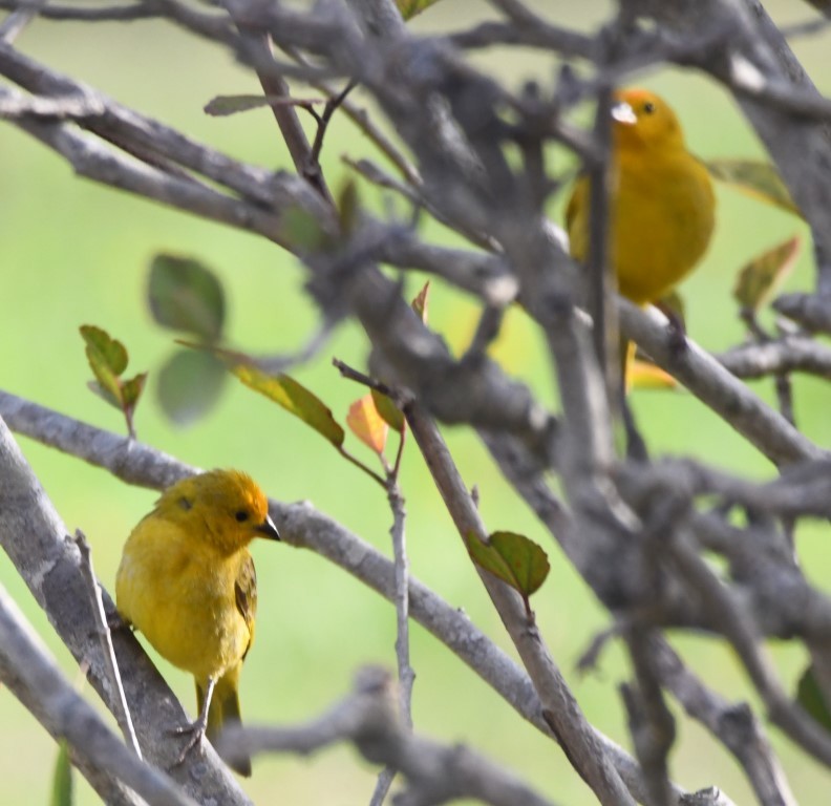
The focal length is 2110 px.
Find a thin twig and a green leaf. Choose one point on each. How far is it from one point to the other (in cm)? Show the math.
Thin twig: at (106, 640), depth ≈ 79.2 cm
Green leaf: at (253, 103), depth ≈ 80.3 cm
Gap in the image plane ≈ 21.1 cm
Depth gap = 80.3 − 79.2 = 1.1 cm
Distance = √(gap in the image plane² + depth gap²) = √(21.1² + 1.1²) = 21.1 cm
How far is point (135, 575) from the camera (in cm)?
118.3
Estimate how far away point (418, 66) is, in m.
0.60
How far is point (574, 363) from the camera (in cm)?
58.3
